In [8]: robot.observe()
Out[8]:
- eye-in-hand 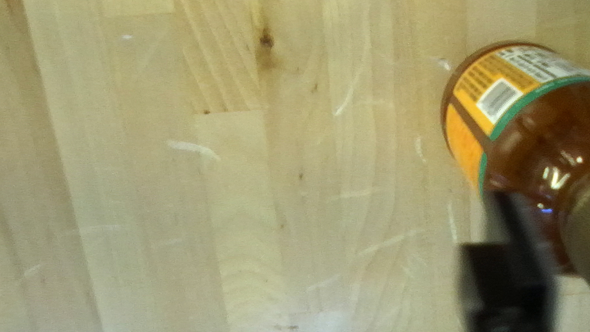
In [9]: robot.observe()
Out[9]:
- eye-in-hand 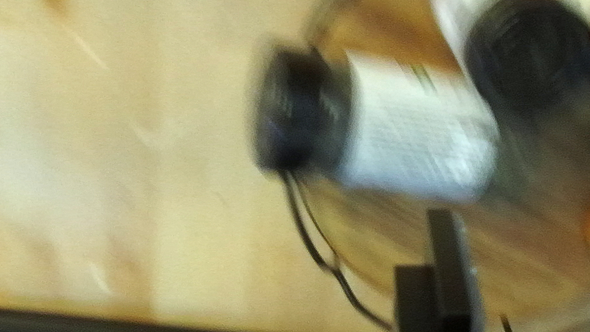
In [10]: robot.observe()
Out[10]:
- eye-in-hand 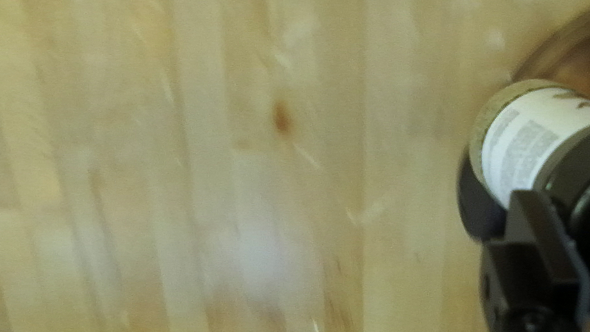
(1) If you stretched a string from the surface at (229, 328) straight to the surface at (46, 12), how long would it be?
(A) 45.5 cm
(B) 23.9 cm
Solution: B
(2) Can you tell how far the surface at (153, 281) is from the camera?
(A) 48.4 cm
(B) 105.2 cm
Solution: A
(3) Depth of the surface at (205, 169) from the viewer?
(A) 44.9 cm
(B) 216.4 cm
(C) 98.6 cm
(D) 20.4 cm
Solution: A
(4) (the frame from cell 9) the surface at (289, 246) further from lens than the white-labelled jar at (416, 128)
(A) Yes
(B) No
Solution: A
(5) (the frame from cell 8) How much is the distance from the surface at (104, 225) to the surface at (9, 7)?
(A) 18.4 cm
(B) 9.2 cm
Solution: B
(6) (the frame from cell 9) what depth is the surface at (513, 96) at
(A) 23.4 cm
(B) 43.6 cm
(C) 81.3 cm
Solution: A
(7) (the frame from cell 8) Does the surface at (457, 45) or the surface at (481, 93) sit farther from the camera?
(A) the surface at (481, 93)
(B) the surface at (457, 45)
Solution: B
